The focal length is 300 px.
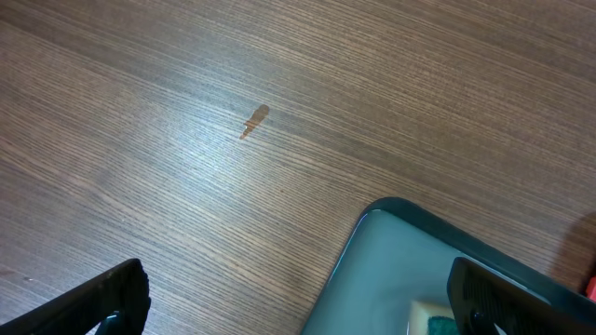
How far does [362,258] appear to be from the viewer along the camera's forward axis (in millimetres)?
237

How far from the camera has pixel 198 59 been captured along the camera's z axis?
0.265 metres

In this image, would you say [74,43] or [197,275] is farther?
[74,43]

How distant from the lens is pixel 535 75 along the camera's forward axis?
26.2cm

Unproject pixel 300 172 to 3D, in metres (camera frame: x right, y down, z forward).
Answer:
(0.002, 0.004, 0.251)

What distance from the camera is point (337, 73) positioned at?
10.35 inches

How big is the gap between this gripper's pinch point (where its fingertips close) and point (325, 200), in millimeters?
154

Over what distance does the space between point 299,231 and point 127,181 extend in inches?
5.84

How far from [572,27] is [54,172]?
0.469 meters

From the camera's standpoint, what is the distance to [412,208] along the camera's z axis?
0.805 ft

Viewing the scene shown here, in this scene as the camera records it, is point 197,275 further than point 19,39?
No

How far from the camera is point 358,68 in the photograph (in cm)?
26.4

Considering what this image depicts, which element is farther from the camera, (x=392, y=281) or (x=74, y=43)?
(x=74, y=43)

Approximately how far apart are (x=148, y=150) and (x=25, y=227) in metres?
0.117

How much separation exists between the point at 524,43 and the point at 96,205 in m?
0.396

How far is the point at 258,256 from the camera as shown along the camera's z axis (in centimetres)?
24.1

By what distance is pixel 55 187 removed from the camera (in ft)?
0.817

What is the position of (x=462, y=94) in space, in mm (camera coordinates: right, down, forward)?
(142, -64, 260)

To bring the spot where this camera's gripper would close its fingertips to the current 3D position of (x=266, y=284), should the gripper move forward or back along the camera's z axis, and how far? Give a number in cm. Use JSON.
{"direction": "forward", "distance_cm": 14.3}

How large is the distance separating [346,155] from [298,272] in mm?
102

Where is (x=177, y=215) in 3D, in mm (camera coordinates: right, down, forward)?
(-98, 39, 246)

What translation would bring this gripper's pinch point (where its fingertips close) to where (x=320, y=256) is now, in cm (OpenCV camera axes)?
(1.9, 3.7, 14.6)

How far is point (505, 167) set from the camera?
251 millimetres

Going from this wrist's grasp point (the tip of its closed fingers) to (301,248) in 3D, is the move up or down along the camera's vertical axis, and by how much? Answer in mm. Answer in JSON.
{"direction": "down", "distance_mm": 31}

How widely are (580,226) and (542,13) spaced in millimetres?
190
